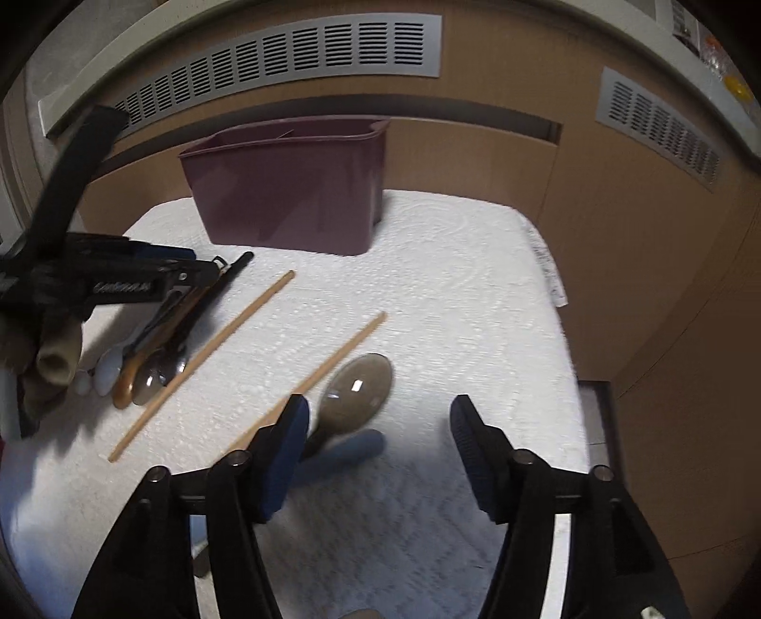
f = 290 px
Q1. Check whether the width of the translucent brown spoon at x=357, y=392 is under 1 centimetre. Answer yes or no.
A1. No.

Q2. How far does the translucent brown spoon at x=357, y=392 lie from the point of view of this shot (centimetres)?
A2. 16.0 centimetres.

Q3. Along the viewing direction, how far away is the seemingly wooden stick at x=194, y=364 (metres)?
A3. 0.167 metres.

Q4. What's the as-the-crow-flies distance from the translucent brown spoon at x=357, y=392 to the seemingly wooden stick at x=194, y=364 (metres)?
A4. 0.113 metres.

